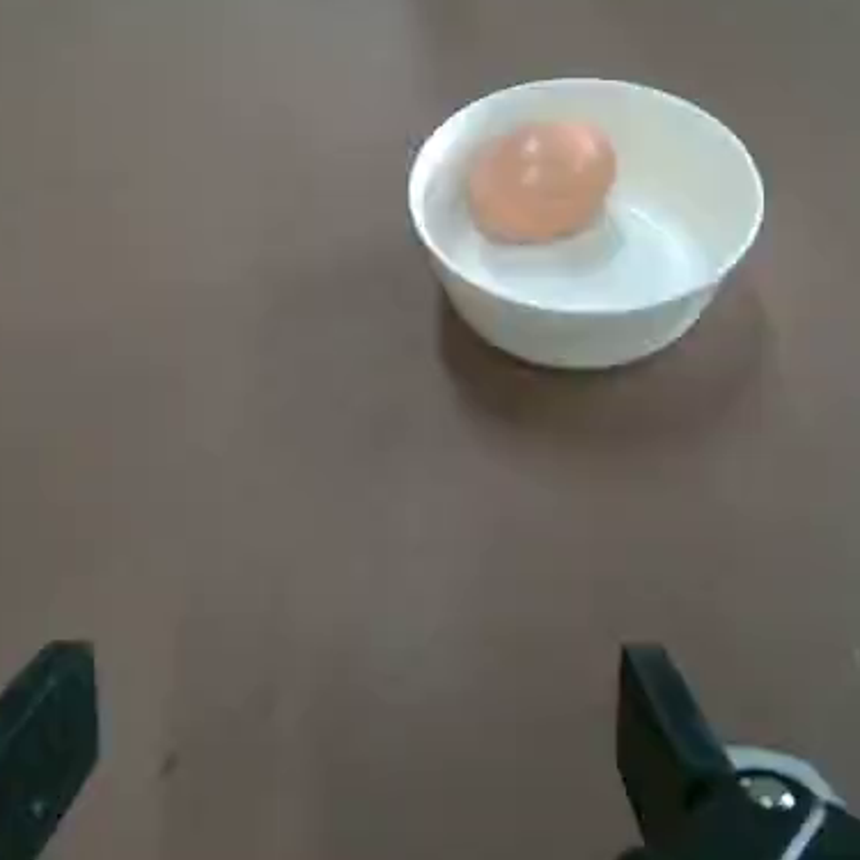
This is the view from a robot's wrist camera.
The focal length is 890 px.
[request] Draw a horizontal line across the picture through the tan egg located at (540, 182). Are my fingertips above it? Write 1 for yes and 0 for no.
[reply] 0
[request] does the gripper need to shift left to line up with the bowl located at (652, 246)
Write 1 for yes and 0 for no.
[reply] 0
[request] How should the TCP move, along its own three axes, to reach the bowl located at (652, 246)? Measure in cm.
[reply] right by 9.8 / up by 7.3 / forward by 19.9
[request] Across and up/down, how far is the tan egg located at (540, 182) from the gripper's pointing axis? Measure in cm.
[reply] right by 5.4 / up by 9.7
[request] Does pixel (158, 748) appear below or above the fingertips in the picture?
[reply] below
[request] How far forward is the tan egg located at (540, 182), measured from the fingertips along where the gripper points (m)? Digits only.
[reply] 0.193
